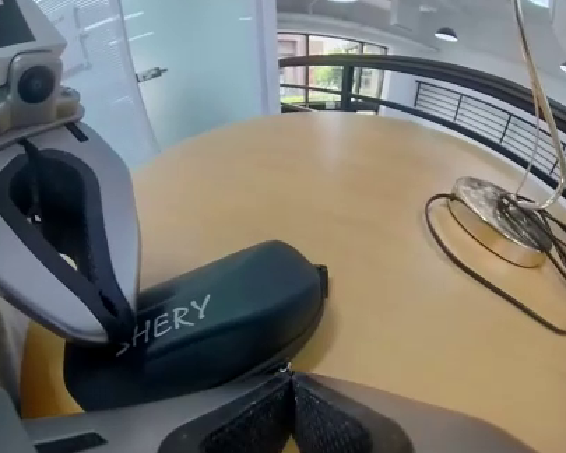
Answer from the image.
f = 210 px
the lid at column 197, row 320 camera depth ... 79 millimetres
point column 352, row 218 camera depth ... 216 millimetres
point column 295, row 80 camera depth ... 4124 millimetres
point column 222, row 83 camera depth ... 1500 millimetres
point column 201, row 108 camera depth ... 1544 millimetres
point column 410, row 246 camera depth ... 182 millimetres
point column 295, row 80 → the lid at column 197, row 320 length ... 5095 millimetres
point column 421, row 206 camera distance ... 235 millimetres
